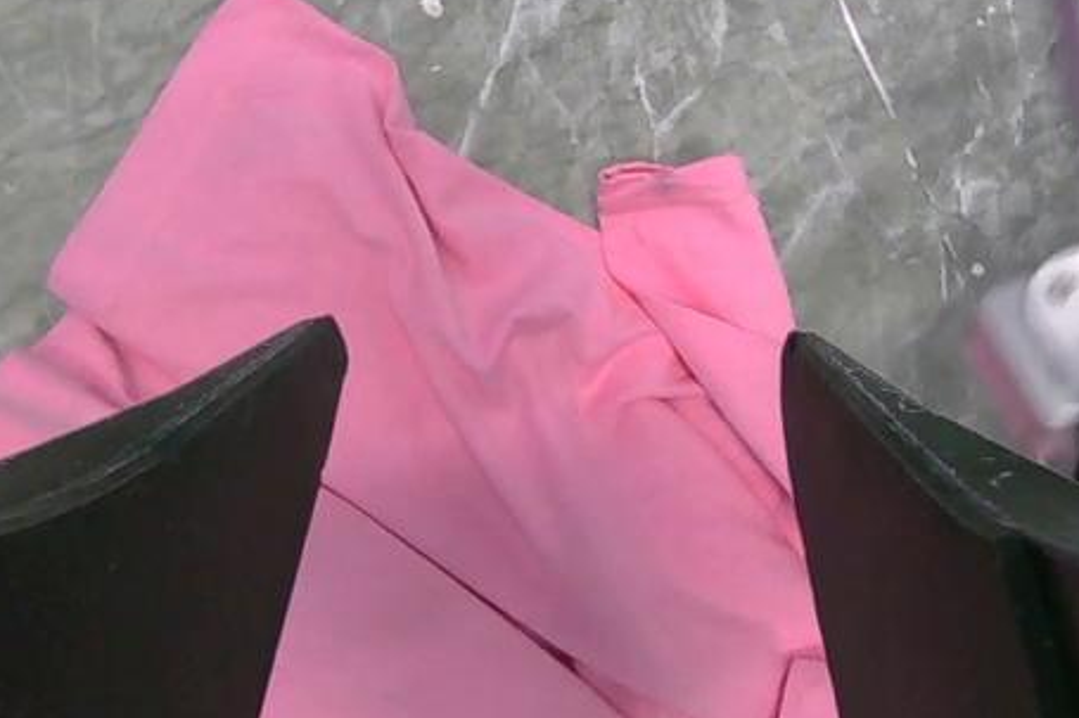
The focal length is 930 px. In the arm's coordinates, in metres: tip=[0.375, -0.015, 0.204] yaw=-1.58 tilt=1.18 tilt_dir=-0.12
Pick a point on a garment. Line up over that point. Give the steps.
Garment: pixel (553, 600)
Going straight down, the gripper lands at: (438, 431)
Offset right in the picture ≈ 0.043 m
Offset up in the picture ≈ -0.056 m
Picture right, in the arm's axes = (cos(yaw), sin(yaw)) = (cos(-1.58), sin(-1.58)) = (-0.009, -1.000)
Picture up, in the arm's axes = (-sin(yaw), cos(yaw)) = (1.000, -0.009)
Move = offset right × picture right + offset up × picture up = 0.043 × (-0.009, -1.000) + (-0.056) × (1.000, -0.009) = (-0.056, -0.042) m
New position = tip + move = (0.375, -0.015) + (-0.056, -0.042) = (0.319, -0.057) m
Distance to move = √((-0.056)² + (-0.042)²) = 0.070 m
Lined up before moving (within 0.02 m)? 0.070 ≥ 0.02, so no
